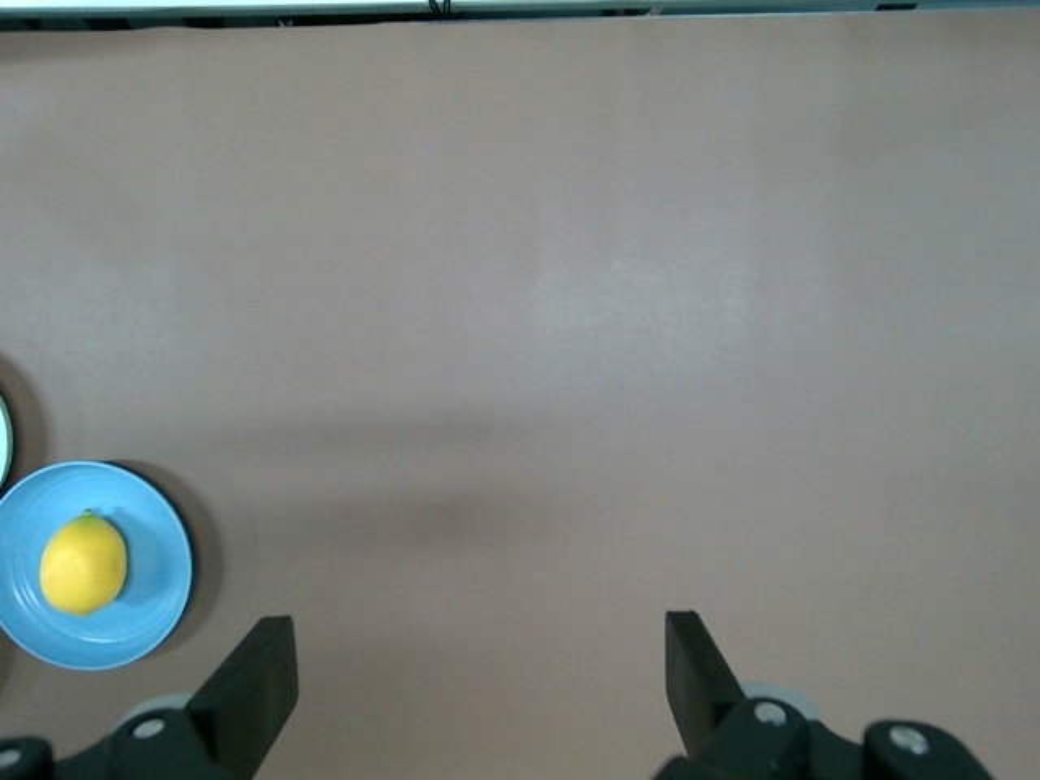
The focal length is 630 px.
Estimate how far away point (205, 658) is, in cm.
61.2
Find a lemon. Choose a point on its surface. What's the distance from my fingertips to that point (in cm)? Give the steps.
Where the fingertips would meet: pixel (482, 621), depth: about 16.4 cm
Lemon: pixel (85, 556), depth: about 54.8 cm
Forward = object depth - fingertip depth = 54.8 - 16.4 = 38.4 cm
Right of the fingertips: about -37.5 cm
Down from the fingertips: about 8.5 cm
Straight-line distance = sqrt(forward^2 + right^2 + down^2) = sqrt(38.4^2 + (-37.5)^2 + 8.5^2) = 54.3 cm
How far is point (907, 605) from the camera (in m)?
0.594
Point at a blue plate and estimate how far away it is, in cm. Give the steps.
Position in the image: (52, 496)
Opposite edges: (95, 462), (95, 668)
Size in pixels = 668 - 462 = 206 px
Physical size: about 19.6 cm
Distance from the camera = focal length * physical size / size in pixels = 630 * 19.6 / 206 = 59.9 cm
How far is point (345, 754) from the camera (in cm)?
61.4
